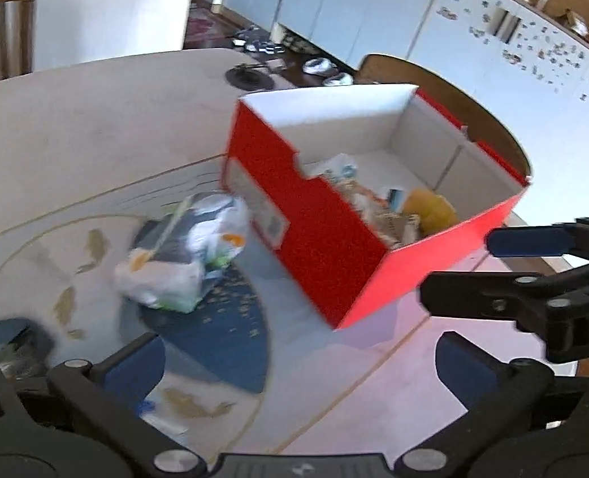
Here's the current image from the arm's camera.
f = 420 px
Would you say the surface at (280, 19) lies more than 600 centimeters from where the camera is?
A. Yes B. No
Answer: B
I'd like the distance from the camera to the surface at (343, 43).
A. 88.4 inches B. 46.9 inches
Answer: A
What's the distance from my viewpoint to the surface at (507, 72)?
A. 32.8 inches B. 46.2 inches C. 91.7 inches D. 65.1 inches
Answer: D
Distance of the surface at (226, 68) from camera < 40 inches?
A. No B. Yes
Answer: B
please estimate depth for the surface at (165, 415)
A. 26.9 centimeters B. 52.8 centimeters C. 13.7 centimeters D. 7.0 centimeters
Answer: A
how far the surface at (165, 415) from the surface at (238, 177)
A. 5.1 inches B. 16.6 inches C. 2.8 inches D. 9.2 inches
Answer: D
